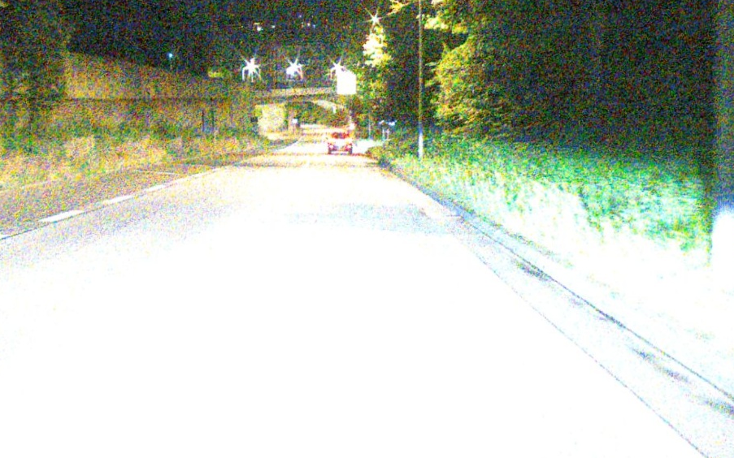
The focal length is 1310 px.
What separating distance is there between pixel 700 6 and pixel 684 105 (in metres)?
1.97

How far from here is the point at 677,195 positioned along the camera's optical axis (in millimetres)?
17314

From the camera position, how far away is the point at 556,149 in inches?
1168

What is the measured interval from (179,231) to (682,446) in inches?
580

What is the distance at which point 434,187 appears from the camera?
33550 mm

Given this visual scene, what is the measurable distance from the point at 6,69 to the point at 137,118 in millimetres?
30925

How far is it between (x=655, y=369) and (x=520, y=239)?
9.07 m

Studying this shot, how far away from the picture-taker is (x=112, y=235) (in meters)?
19.5

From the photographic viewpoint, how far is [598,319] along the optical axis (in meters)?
11.1

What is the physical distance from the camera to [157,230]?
20.4m

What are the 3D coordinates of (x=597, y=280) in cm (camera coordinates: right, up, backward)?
(219, -46, -1252)

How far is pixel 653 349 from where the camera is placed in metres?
9.60

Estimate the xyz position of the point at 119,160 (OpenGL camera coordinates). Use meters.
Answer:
(-9.97, 2.65, -52.76)

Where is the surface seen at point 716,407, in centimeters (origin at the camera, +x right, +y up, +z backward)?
(197, -96, -750)

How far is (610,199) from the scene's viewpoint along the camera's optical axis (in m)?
19.6

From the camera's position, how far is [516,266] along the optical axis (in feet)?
51.1

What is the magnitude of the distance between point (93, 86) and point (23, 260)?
48.5m
